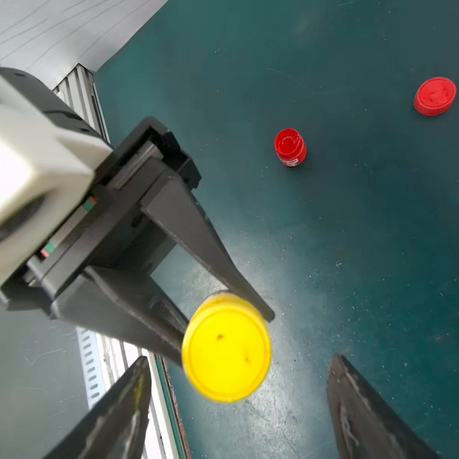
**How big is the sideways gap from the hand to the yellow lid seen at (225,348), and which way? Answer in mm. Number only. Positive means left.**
+3

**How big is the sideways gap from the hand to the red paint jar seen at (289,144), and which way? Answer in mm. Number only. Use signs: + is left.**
-63

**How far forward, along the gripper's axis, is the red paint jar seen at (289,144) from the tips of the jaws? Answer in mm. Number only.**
244

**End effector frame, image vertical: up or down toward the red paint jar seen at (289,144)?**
up

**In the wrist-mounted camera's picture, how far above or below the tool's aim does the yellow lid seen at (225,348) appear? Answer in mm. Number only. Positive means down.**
-11

